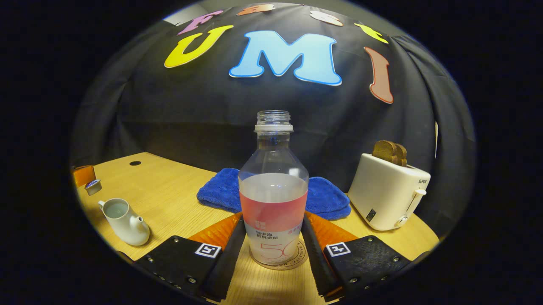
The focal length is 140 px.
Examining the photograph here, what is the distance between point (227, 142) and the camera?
0.394 metres

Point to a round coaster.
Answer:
(300, 259)

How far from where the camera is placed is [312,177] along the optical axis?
384 millimetres

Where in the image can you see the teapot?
[125, 220]

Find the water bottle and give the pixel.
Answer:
[273, 199]

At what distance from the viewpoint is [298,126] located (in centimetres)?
37.1

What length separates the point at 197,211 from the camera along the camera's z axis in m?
0.216

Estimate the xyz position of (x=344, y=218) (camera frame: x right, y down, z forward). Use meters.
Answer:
(0.168, 0.165, 0.247)

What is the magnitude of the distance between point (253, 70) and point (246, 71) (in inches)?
0.86

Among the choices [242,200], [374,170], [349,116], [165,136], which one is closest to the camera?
[242,200]

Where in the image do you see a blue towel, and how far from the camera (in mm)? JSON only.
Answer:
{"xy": [331, 197], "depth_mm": 271}

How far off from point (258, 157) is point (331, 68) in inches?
17.68

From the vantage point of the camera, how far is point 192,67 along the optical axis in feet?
1.064

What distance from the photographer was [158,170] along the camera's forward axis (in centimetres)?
33.8

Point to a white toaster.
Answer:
(388, 192)

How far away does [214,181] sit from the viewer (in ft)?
0.966

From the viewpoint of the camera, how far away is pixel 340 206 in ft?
0.799

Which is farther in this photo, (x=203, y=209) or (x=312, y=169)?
(x=312, y=169)

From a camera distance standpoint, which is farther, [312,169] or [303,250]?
[312,169]

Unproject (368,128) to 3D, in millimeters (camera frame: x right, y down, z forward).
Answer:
(326, -105, 362)

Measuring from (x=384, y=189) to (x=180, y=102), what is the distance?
650mm

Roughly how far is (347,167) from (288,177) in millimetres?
390
